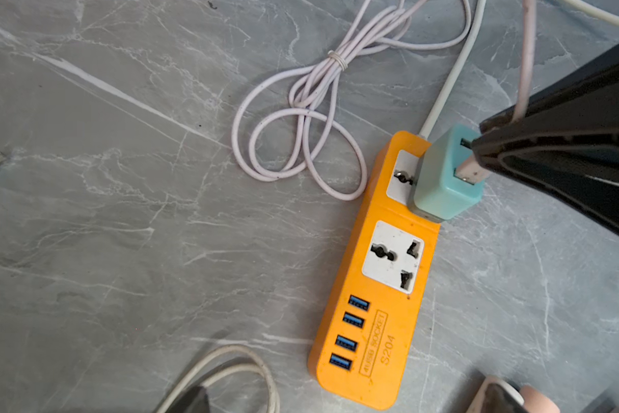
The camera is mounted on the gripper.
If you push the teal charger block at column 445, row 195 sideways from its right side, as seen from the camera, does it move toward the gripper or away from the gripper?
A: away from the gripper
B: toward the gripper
B

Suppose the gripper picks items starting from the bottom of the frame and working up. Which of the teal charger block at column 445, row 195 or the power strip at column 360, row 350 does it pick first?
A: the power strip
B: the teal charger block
A

